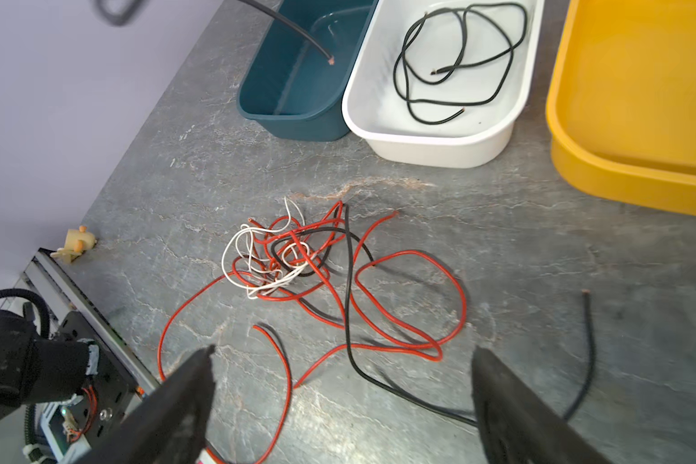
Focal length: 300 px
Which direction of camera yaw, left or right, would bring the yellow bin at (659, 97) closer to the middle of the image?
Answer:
Right.
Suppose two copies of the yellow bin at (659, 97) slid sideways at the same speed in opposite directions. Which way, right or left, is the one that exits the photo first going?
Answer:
Right.
